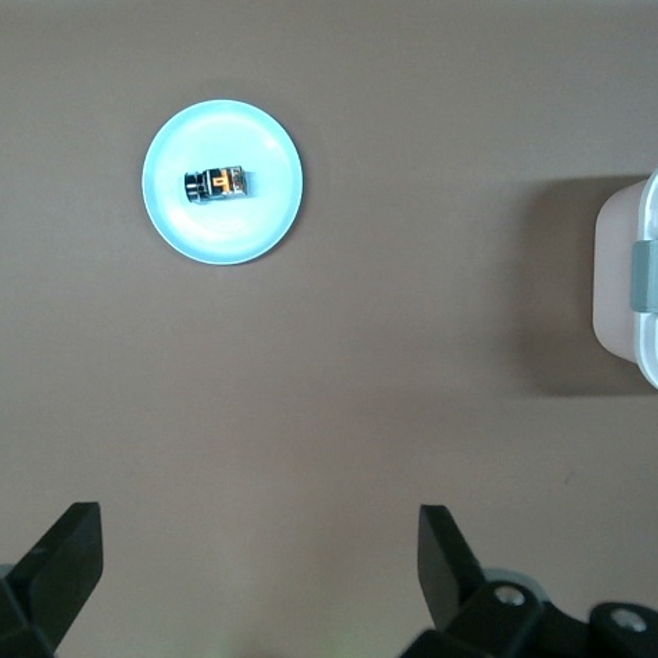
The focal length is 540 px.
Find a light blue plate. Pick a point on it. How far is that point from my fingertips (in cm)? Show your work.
Where the fingertips would meet: at (260, 534), depth ≈ 16.4 cm
Light blue plate: at (214, 133), depth ≈ 62.2 cm
Forward = object depth - fingertip depth = 62.2 - 16.4 = 45.8 cm
Right of the fingertips ≈ -8.2 cm
Down from the fingertips ≈ -29.0 cm
Distance = sqrt(forward^2 + right^2 + down^2) = sqrt(45.8^2 + (-8.2)^2 + (-29.0)^2) = 54.8 cm
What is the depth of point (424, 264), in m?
0.64
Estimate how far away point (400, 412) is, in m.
0.66
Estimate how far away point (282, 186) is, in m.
0.62
